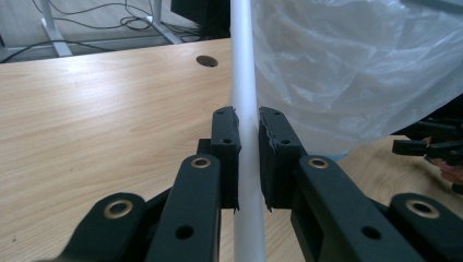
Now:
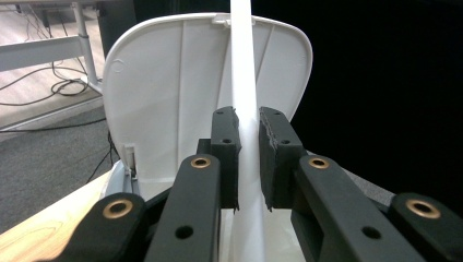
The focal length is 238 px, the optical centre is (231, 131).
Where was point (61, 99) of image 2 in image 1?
[127, 31]
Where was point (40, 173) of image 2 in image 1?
hidden
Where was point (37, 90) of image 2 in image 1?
[109, 19]
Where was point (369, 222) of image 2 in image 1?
on the gripper
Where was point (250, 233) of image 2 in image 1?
moved
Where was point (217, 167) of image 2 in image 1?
on the gripper
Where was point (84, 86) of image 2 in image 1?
[148, 25]
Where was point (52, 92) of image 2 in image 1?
[121, 23]
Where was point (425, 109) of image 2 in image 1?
out of view
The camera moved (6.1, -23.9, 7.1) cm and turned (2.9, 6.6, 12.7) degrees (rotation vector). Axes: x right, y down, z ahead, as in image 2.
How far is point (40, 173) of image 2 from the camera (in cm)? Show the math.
In image 1: hidden, so can't triangulate
Depth ≈ 117.1 cm
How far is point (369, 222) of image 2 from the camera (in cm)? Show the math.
In image 1: it moves with the camera, so can't triangulate
Depth ≈ 5.3 cm
